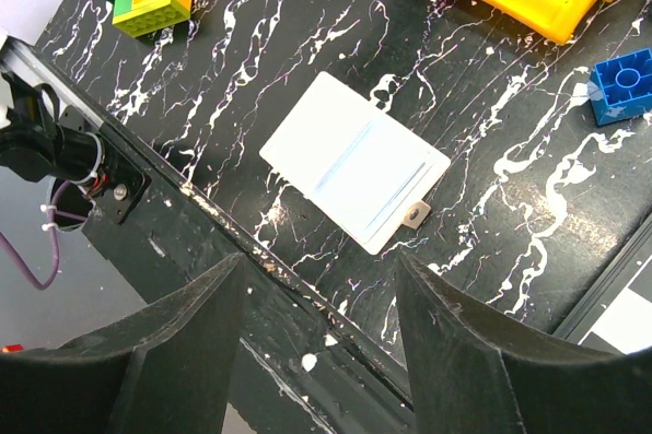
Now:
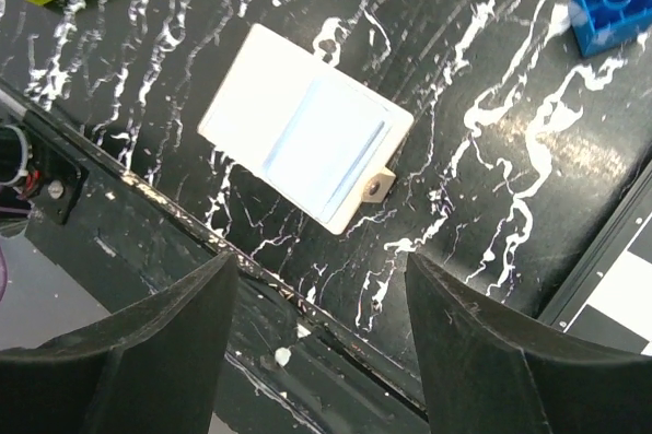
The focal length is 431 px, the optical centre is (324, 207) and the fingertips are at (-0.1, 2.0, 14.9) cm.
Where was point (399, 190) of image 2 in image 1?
[432, 221]
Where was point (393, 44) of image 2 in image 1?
[438, 99]
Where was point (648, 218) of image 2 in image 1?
[647, 261]
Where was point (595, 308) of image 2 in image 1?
[598, 335]
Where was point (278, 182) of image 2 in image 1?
[325, 204]
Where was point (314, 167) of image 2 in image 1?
[359, 194]
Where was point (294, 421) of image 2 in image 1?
[313, 424]
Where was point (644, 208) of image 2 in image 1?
[644, 252]
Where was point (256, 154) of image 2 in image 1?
[309, 178]
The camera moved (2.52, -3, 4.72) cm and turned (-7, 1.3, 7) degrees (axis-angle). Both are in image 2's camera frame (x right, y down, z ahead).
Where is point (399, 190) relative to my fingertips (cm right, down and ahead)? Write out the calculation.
Same point in image 1: (432, 221)
Lens distortion: small
With the camera's turn undone = (432, 221) rotated by (7, -1.3, -7) degrees = (420, 156)
Parallax in y = 156 - 190 = -34 px
Pixels from centre = 156 - 207 = -51 px
Depth = (focal length × move down - pixels from centre × move ahead) / parallax = (431 × (-3) - (-51) × 4.72) / (-34) = (-1293 - (-240.72)) / (-34) = -1052.28 / (-34) = 30.9 cm
Right of the camera = (x - centre x) × depth / focal length = (399 - 324) × 30.9 / 431 = 5.4 cm
Down from the camera = (y - centre y) × depth / focal length = (190 - 207) × 30.9 / 431 = -1.2 cm
From the fingertips = (right, down, depth) - fingertips = (5.4, -1.2, 30.9) - (-0.1, 2.0, 14.9) = (5.5, -3.2, 16.0) cm
Would closing now pinch that exact spot? no
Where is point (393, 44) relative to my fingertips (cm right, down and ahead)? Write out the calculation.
Same point in image 1: (438, 99)
Lens distortion: small
With the camera's turn undone = (438, 99) rotated by (7, -1.3, -7) degrees = (414, 29)
Parallax in x = 414 - 393 = 21 px
Pixels from centre = 414 - 324 = 90 px
Depth = (focal length × move right - pixels from centre × move ahead) / parallax = (431 × 2.52 - 90 × 4.72) / 21 = (1086.12 - 424.8) / 21 = 661.32 / 21 = 31.5 cm
Right of the camera = (x - centre x) × depth / focal length = (393 - 324) × 31.5 / 431 = 5.0 cm
Down from the camera = (y - centre y) × depth / focal length = (44 - 207) × 31.5 / 431 = -11.9 cm
From the fingertips = (right, down, depth) - fingertips = (5.0, -11.9, 31.5) - (-0.1, 2.0, 14.9) = (5.1, -13.9, 16.6) cm
Would closing now pinch that exact spot? no
